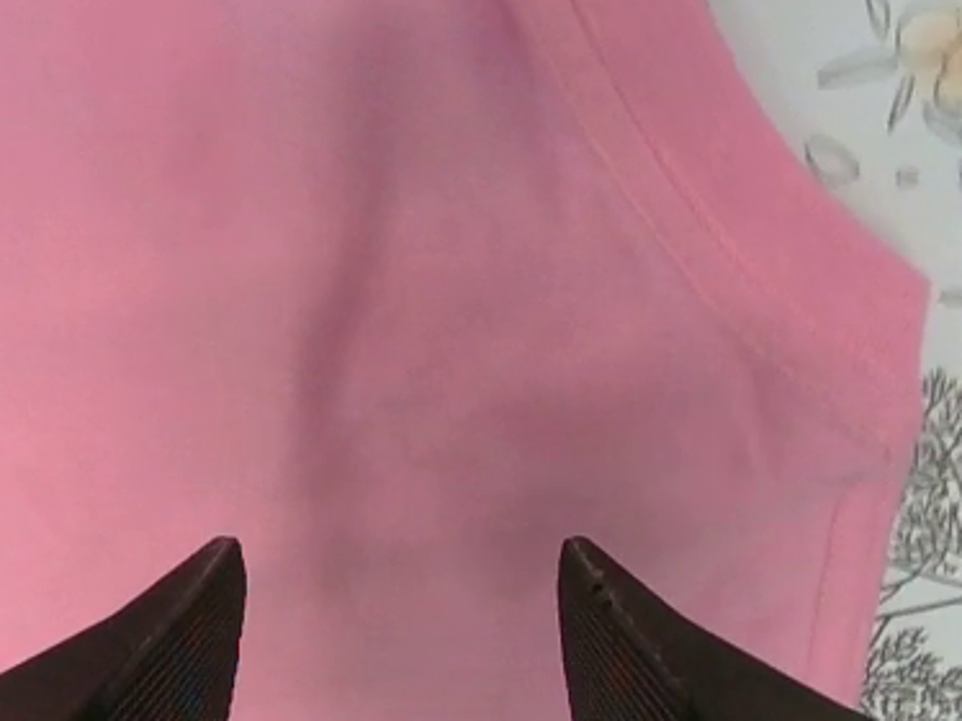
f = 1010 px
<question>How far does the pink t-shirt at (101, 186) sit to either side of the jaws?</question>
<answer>Left 5.1 cm.</answer>
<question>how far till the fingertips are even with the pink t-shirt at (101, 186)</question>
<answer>About 6.0 cm.</answer>
